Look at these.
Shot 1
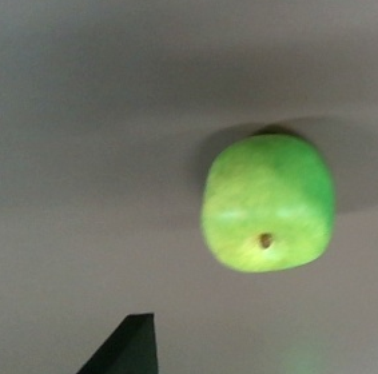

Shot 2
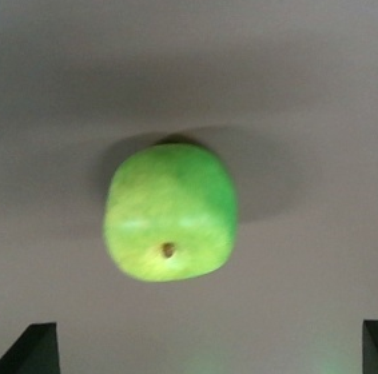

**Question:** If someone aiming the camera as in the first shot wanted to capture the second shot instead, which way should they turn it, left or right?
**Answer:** right

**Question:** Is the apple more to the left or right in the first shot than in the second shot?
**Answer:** right

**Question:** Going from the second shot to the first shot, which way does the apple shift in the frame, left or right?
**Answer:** right

